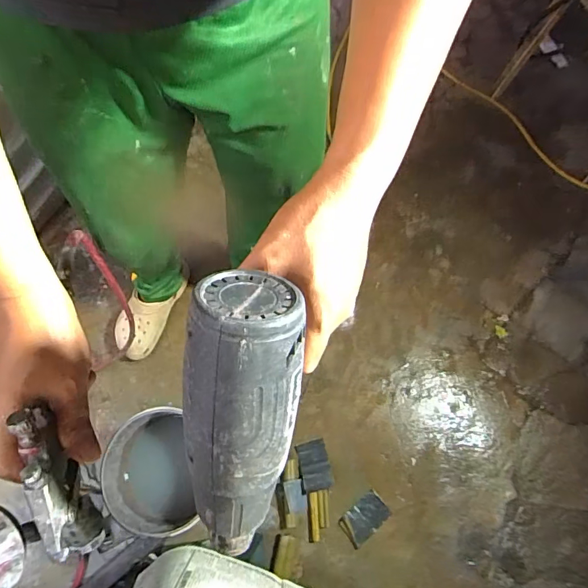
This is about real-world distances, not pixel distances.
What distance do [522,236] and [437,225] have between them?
23.6 centimetres

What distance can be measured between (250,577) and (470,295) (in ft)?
2.883

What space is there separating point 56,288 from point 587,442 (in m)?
1.224

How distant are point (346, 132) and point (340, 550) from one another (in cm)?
99.3

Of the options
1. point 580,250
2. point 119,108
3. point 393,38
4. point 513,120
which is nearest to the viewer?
point 393,38

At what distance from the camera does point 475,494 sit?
3.322 ft

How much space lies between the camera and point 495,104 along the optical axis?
1398 millimetres

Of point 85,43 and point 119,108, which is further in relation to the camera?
point 119,108

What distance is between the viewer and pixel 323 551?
3.233 feet

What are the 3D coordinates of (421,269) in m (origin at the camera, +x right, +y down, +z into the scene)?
(0.358, -0.070, 1.210)

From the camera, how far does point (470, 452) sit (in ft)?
3.432

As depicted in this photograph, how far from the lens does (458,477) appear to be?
102.9cm

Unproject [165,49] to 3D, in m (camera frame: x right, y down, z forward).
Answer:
(-0.125, -0.239, 0.420)

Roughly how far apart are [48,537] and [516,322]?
117.0 cm

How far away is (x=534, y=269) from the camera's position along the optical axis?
1.190 metres

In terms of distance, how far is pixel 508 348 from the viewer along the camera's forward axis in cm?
111.7

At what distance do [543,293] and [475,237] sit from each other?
24.0 cm

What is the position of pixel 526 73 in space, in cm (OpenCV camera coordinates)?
(83.2, -78.8, 153.7)

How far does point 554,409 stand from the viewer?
1.079 metres

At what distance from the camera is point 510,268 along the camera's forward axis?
121.5 centimetres

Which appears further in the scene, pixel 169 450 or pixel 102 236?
pixel 169 450

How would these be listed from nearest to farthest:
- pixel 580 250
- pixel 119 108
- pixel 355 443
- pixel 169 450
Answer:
pixel 119 108
pixel 169 450
pixel 355 443
pixel 580 250

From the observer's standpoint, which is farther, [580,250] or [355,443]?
[580,250]
